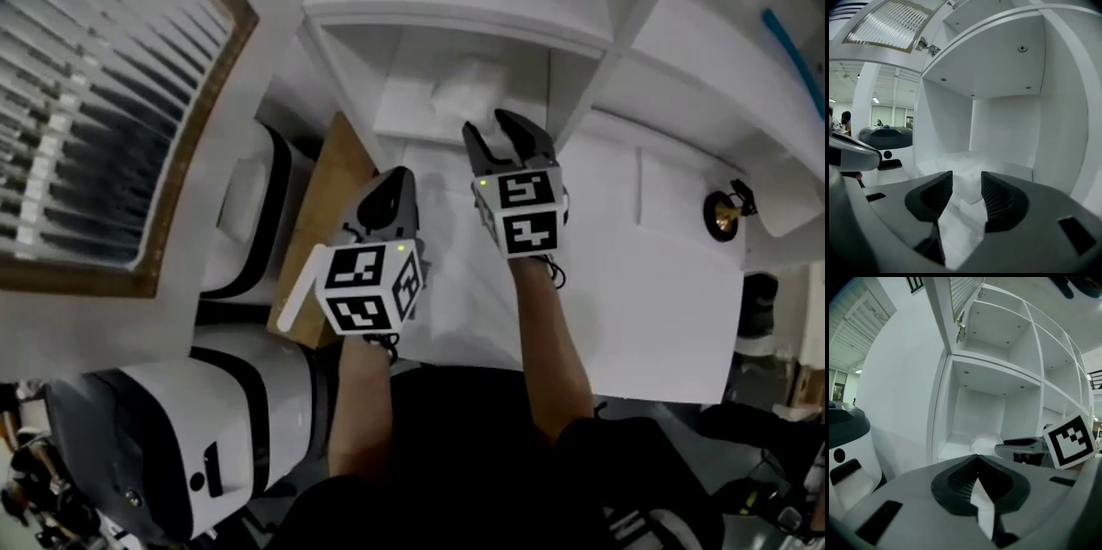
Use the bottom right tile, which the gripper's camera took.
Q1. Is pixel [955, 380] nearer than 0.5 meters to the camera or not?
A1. Yes.

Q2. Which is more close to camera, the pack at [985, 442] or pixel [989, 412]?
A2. The closer one is the pack at [985, 442].

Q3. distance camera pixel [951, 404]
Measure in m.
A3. Around 0.285 meters.

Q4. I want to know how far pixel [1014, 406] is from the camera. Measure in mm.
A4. It's about 306 millimeters away.

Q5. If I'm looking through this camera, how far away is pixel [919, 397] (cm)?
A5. That's 44.5 centimeters.

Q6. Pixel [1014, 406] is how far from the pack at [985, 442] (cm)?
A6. I'd say 21.0 centimeters.

